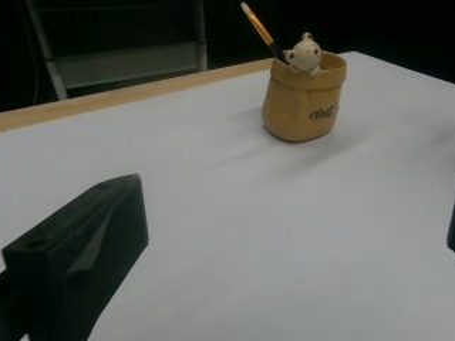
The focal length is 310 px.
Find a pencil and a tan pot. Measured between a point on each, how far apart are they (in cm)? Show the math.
Pencil: pixel (260, 29), depth ≈ 28.8 cm
Tan pot: pixel (300, 108), depth ≈ 30.3 cm
Difference across the image ≈ 8.2 cm
Depth difference = 30.3 - 28.8 = 1.5 cm
Total distance = √(difference across the image² + depth difference²) = √(8.2² + 1.5²) = 8.3 cm
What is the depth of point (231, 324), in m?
0.171
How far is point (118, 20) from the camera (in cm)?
147.0
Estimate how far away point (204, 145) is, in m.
0.315
